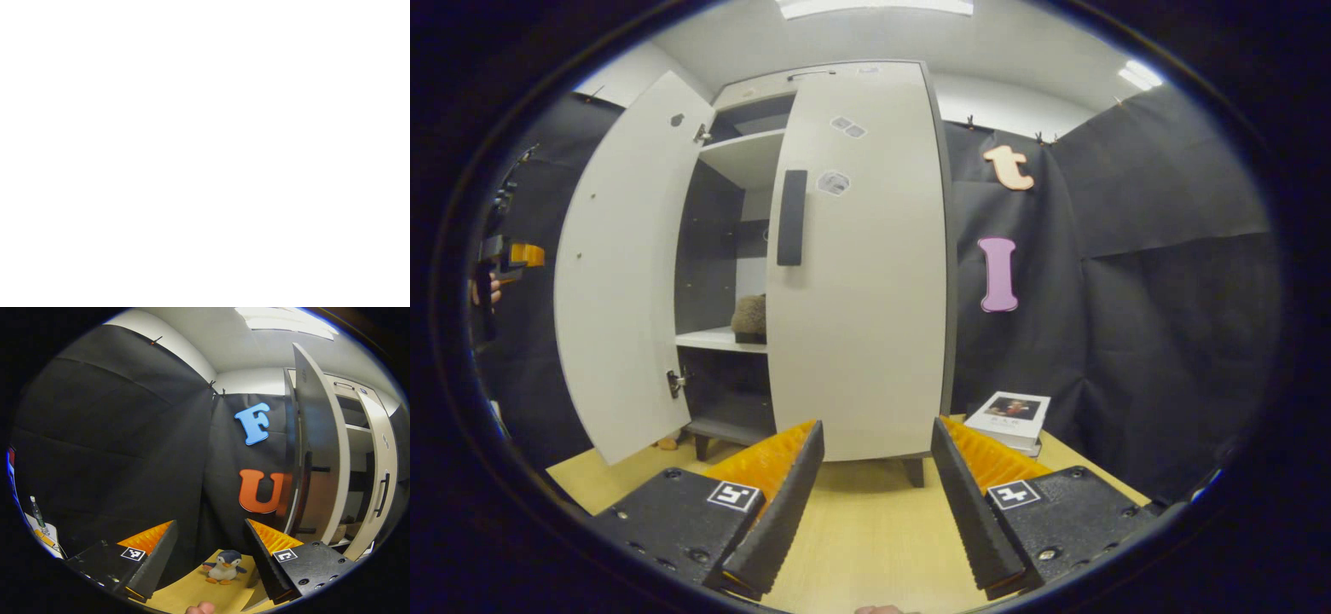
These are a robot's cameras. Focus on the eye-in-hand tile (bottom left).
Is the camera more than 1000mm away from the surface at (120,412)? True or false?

false

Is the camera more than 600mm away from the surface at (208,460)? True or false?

true

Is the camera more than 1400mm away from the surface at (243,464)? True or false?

false

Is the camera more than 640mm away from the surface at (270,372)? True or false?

true

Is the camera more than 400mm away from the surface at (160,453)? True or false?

true

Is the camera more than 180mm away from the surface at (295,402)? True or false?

true

